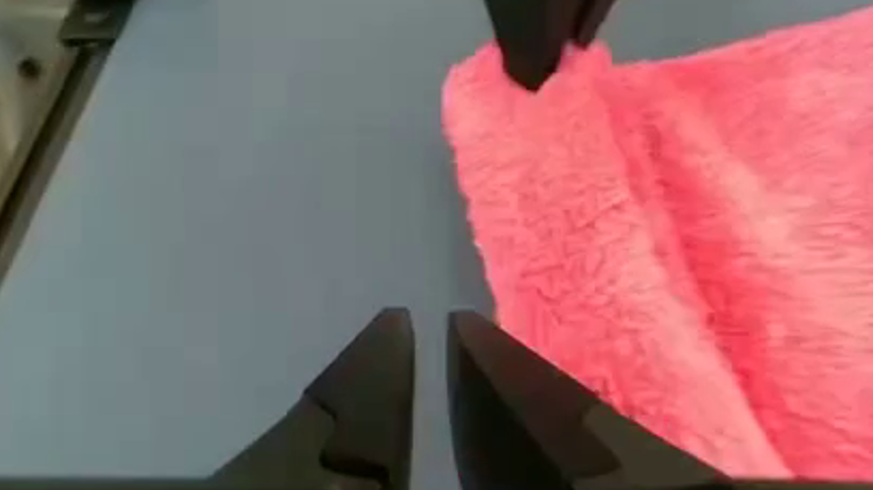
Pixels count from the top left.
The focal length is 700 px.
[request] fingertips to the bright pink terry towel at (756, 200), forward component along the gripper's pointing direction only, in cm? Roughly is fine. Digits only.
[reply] 7
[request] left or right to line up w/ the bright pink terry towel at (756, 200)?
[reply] right
